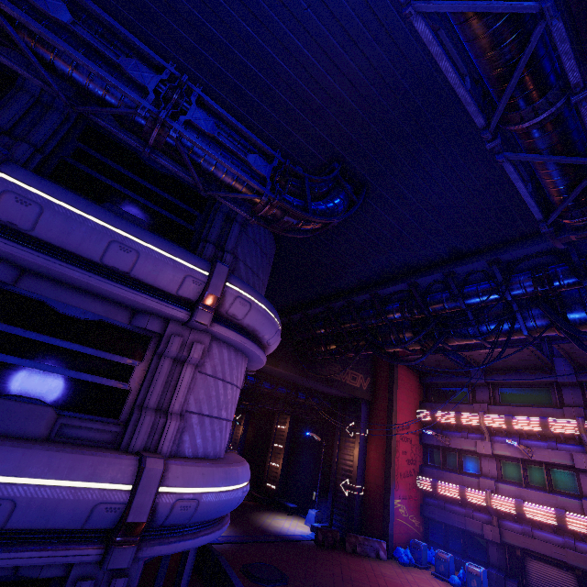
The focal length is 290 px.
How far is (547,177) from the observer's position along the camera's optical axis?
485 cm

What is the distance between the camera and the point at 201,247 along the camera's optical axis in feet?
27.8

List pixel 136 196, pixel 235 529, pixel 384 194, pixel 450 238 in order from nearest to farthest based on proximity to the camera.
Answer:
pixel 136 196 → pixel 384 194 → pixel 450 238 → pixel 235 529

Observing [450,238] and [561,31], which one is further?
[450,238]

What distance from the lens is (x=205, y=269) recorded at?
7547mm

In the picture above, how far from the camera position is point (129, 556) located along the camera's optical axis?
5.33 meters

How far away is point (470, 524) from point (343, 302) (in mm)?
17216

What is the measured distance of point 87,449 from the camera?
18.3 ft

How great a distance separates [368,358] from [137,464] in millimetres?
21463

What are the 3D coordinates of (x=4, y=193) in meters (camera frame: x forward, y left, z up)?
(5.36, 5.29, 1.84)

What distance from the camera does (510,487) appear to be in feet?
59.5

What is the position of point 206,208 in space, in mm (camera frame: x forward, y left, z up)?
(9320, 2752, 2694)

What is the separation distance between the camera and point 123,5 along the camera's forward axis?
5.92m

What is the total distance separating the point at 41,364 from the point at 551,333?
1502cm

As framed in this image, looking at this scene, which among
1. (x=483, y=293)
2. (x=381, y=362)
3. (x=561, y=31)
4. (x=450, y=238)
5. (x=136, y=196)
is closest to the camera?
(x=561, y=31)

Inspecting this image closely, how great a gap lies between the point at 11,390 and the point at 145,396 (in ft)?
7.85

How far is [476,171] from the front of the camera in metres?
7.76

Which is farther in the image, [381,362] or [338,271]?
[381,362]

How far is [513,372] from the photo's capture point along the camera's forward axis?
67.1ft

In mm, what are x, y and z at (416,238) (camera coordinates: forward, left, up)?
(10469, -4400, 1979)

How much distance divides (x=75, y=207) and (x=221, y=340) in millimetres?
4645

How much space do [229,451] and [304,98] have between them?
11.4 metres

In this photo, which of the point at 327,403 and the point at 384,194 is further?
the point at 327,403
